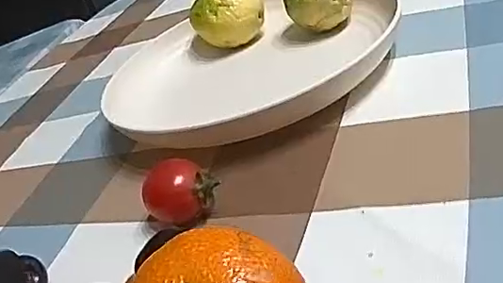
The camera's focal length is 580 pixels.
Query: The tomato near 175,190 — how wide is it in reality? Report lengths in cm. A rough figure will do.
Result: 3 cm
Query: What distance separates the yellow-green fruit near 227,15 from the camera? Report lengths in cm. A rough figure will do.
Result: 39 cm
